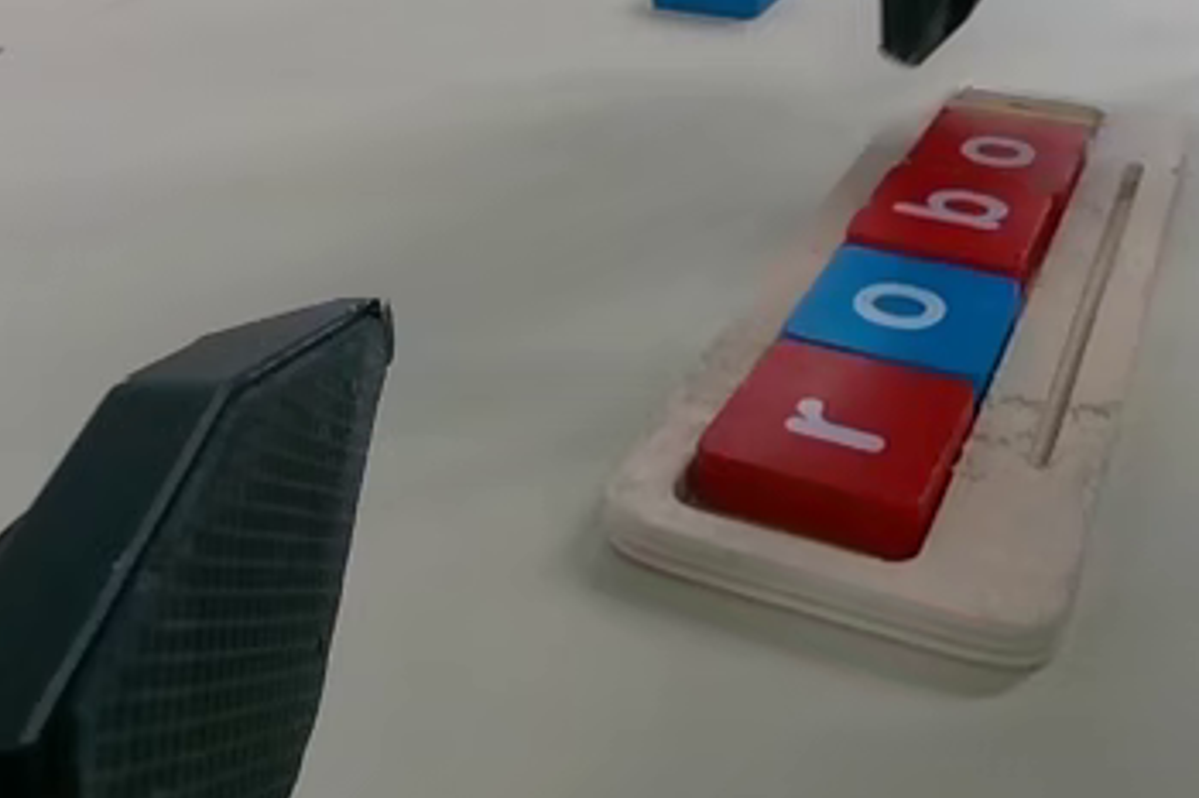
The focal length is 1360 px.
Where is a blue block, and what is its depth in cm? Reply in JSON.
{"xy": [885, 306], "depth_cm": 20.2}
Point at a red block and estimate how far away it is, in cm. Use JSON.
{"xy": [834, 450], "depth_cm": 17.1}
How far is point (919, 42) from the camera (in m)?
0.28
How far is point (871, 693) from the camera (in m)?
0.15
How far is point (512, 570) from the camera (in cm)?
17.0
